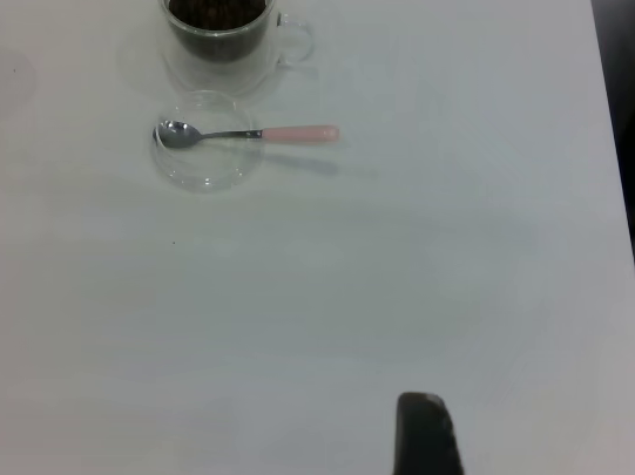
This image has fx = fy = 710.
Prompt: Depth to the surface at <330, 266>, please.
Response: 51.9 cm.

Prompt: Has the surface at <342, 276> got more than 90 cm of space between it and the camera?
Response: Nope.

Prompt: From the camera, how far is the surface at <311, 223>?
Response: 53.6 cm.

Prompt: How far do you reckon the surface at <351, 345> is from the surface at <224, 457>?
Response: 11.2 cm.

